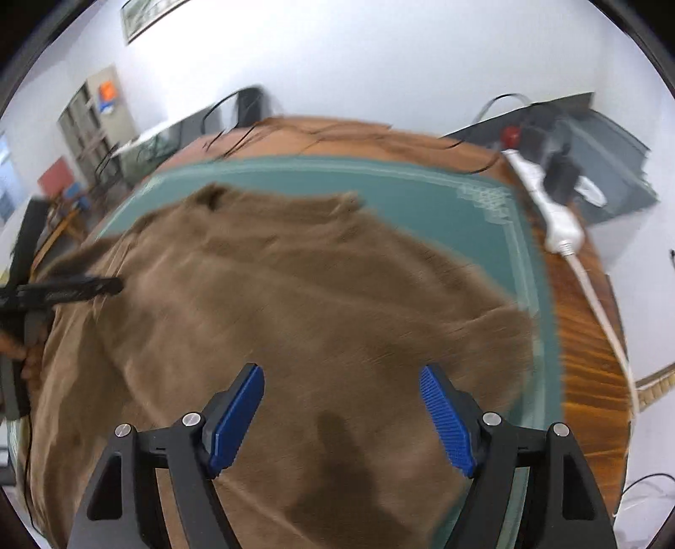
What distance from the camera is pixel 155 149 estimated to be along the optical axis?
1687 millimetres

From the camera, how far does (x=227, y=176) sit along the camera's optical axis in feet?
1.241

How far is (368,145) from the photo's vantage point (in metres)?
0.406

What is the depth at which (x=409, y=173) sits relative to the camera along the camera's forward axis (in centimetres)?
33.4

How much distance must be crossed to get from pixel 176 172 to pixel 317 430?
0.588 m

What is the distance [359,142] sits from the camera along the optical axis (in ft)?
1.379

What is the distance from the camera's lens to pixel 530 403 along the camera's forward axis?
0.151 meters

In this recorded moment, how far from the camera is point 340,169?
0.349 metres

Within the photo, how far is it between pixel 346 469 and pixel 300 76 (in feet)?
6.784

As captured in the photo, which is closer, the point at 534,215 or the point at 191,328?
the point at 191,328

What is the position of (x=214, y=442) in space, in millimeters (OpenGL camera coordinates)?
(-38, -43, -62)

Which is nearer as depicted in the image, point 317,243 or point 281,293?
point 281,293

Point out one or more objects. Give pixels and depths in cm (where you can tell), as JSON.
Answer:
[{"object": "sweater", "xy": [295, 286], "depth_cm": 20.0}, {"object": "wooden table", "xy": [591, 338]}, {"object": "white power strip", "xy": [557, 219], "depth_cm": 23.2}]

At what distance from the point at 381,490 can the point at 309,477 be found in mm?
43

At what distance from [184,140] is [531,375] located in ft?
8.499

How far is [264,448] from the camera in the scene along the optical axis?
13.6 cm

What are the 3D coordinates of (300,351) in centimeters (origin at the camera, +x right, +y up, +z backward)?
(-2.8, -3.6, -17.0)

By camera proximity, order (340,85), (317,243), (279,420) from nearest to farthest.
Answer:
1. (279,420)
2. (317,243)
3. (340,85)
